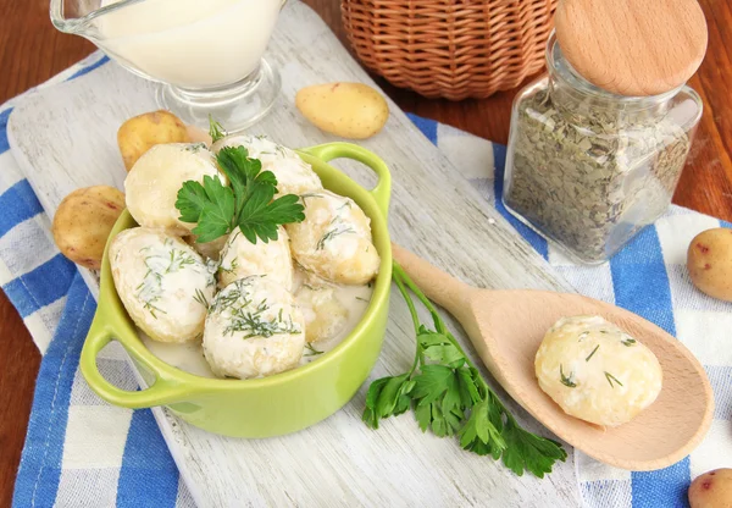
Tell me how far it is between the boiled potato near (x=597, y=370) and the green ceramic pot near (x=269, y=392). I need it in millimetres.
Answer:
The distance separating the boiled potato near (x=597, y=370) and the green ceramic pot near (x=269, y=392) is roughly 142 mm.
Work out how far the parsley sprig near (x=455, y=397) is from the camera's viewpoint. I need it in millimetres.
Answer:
Judging by eye, the parsley sprig near (x=455, y=397) is 572 mm from the camera.
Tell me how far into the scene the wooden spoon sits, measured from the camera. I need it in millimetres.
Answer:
From the viewpoint of this photo, the wooden spoon is 596 mm away.
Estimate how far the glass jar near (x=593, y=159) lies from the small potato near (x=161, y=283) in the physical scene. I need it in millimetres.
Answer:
The vector from the small potato near (x=161, y=283) to the glass jar near (x=593, y=159) has a length of 217 mm.
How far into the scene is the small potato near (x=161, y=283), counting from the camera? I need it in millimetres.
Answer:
Looking through the camera, the small potato near (x=161, y=283) is about 533 mm away.
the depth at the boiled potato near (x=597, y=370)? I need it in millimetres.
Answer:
The distance between the lens and the boiled potato near (x=597, y=370) is 548 mm.
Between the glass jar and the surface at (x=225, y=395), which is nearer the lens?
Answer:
In the depth comparison of the surface at (x=225, y=395) and the glass jar, the closer one is the surface at (x=225, y=395).
